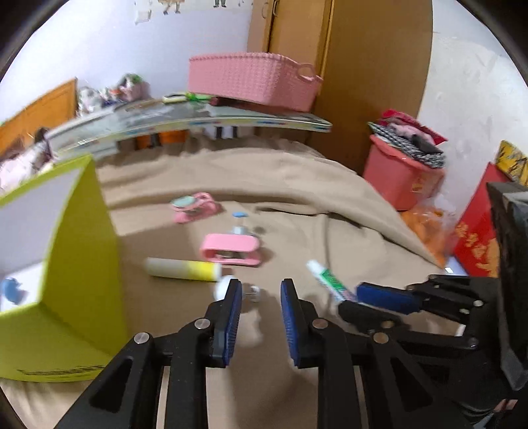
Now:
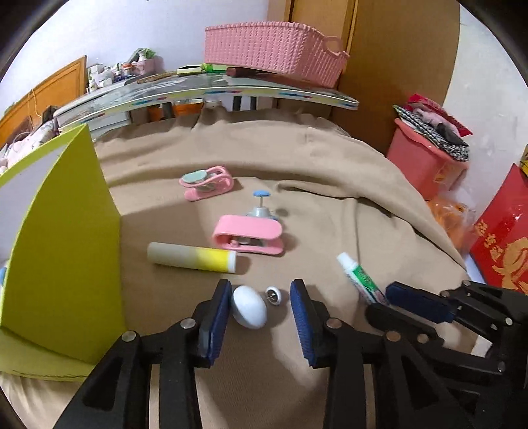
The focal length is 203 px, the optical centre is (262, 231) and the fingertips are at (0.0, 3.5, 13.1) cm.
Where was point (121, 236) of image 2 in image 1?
[120, 254]
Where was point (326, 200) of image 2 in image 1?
[298, 218]
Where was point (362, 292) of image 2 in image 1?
[331, 292]
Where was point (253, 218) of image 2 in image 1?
[234, 235]
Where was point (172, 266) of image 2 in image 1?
[166, 278]
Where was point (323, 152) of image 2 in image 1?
[296, 175]
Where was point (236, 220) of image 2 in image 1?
[220, 237]
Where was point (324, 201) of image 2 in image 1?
[297, 219]
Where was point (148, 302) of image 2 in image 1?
[146, 309]
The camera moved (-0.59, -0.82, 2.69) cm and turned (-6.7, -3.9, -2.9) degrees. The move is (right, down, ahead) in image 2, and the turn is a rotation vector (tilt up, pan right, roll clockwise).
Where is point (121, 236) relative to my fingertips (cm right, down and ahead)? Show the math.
Same point in image 1: (120, 254)
Lens distortion: too large to triangulate
Depth ≈ 14.5 cm
Right of the camera ≈ -12.2 cm
Down from the camera ≈ 0.4 cm
From the fingertips = (right, down, depth) − fingertips = (-12.2, 0.4, 14.5) − (0.0, 3.5, 13.1) = (-12.2, -3.1, 1.4) cm
Between the fingers? no
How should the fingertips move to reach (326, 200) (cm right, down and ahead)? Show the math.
Same point in image 1: (298, 218)
Lens distortion: too large to triangulate
Depth ≈ 19.6 cm
Right of the camera ≈ 6.4 cm
Down from the camera ≈ -3.1 cm
From the fingertips = (right, down, depth) − fingertips = (6.4, -3.1, 19.6) − (0.0, 3.5, 13.1) = (6.4, -6.6, 6.5) cm
Between the fingers? no
